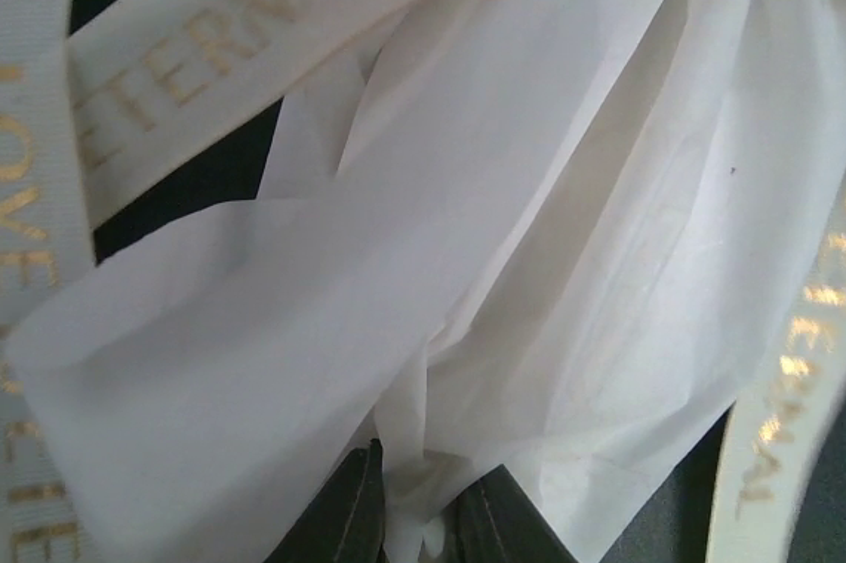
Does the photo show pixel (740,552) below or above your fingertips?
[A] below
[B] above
[A]
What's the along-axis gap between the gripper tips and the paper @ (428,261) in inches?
0.6 in
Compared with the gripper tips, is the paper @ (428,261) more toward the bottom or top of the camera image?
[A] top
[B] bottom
[A]
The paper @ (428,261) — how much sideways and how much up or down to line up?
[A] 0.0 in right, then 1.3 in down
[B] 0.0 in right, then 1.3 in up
[B]
